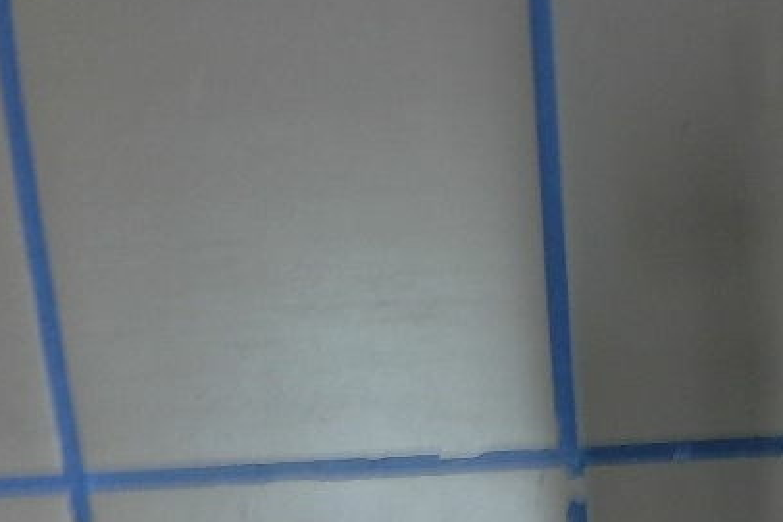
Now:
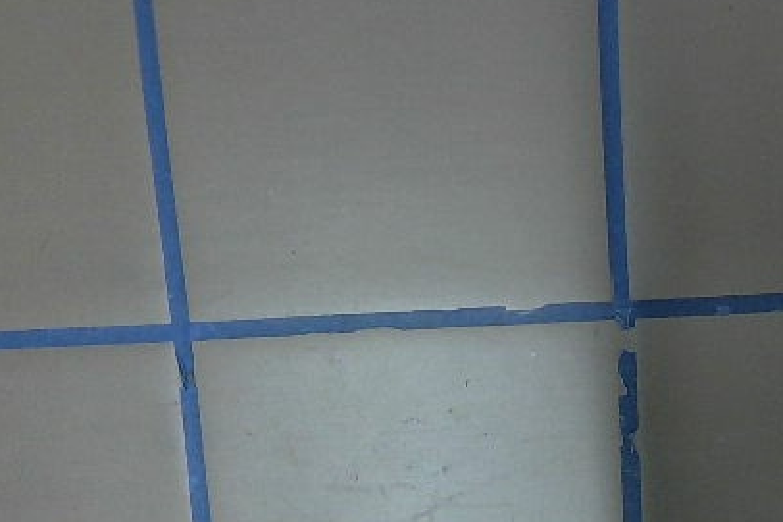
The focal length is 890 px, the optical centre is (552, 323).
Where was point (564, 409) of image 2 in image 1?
out of view
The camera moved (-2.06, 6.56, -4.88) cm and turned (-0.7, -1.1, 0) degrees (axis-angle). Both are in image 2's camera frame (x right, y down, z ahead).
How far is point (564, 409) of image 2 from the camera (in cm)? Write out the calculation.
Same point in image 1: out of view, so can't triangulate
Depth: about 48.6 cm
